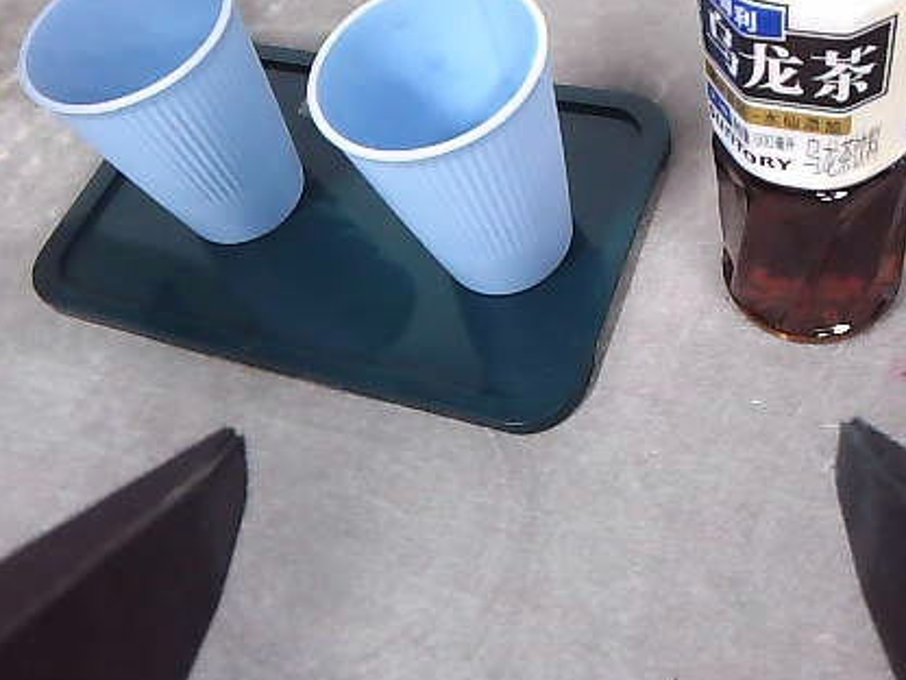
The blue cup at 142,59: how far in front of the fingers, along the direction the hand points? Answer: 305 mm
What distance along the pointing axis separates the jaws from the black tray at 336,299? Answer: 268 mm
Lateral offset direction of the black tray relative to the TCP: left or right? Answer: left
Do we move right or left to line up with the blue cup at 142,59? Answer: left
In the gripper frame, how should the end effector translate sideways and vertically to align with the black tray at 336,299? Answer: 86 mm left, then 107 mm down
